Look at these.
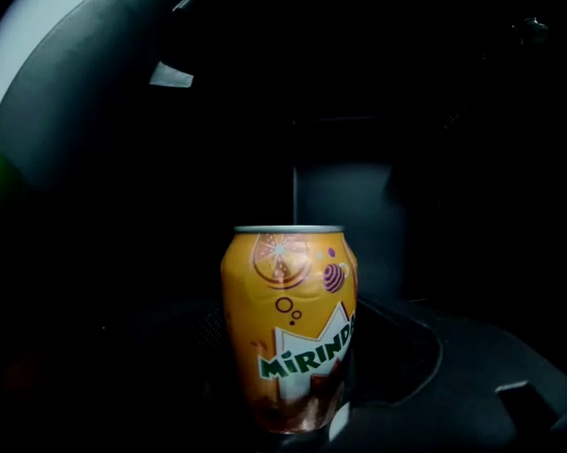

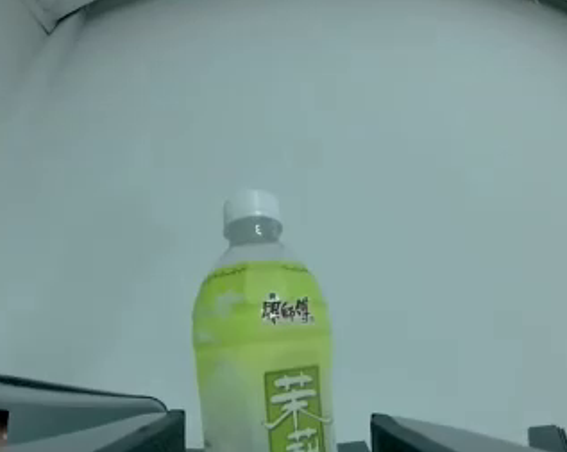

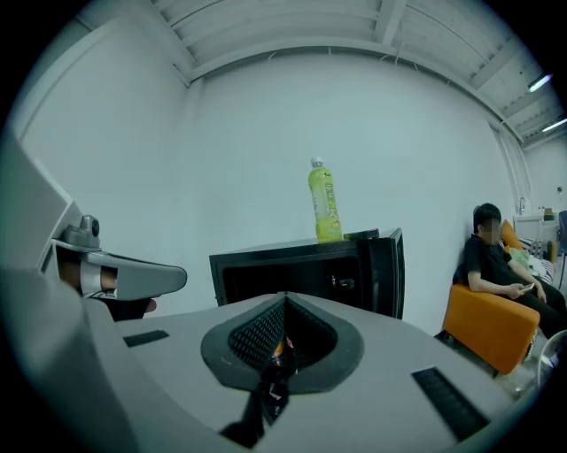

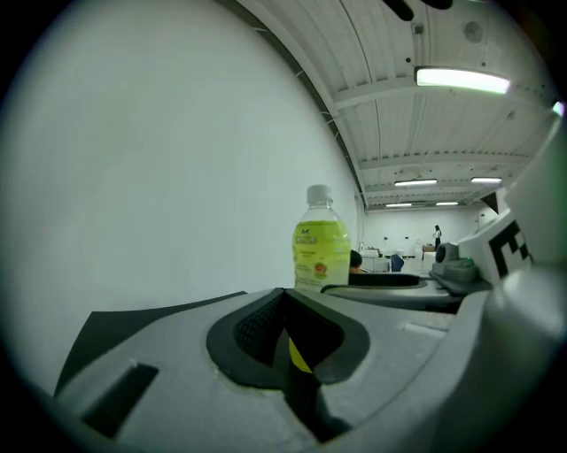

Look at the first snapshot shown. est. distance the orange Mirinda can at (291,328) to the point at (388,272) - 0.277 m
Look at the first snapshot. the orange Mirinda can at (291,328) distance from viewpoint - 0.056 m
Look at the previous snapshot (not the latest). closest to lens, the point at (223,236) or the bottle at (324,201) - the bottle at (324,201)
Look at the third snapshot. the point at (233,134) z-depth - 0.729 m
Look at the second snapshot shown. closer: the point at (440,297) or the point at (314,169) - the point at (440,297)
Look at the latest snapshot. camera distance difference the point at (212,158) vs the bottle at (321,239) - 0.240 m
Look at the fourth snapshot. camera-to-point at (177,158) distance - 0.275 m
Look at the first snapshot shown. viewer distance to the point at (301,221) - 0.295 m
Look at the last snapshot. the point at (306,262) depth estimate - 0.119 m
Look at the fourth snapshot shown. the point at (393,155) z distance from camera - 2.202 m
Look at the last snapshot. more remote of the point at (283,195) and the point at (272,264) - the point at (283,195)
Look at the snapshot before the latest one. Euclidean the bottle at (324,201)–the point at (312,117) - 0.720 m
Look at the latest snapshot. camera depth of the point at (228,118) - 0.394 m
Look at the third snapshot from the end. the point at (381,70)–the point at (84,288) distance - 0.872 m
